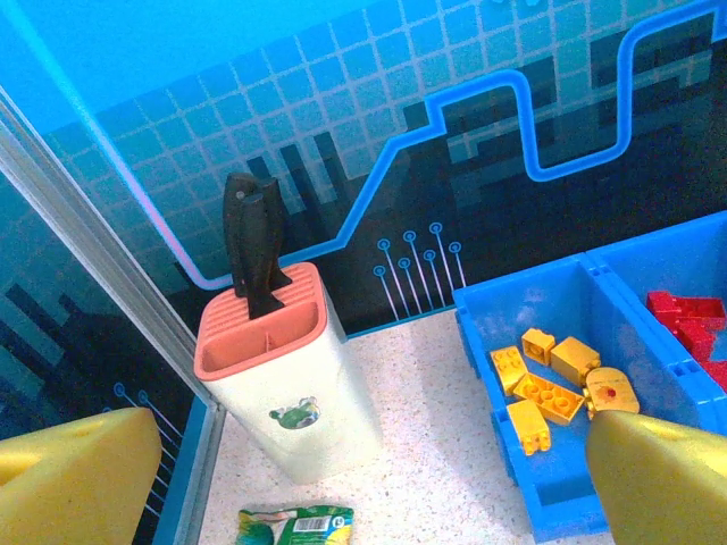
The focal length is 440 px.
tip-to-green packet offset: left by 2 inches, down by 14 inches, forward by 8 inches
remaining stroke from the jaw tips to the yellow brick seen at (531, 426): 10 inches
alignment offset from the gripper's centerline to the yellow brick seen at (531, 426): right by 6 inches, down by 10 inches
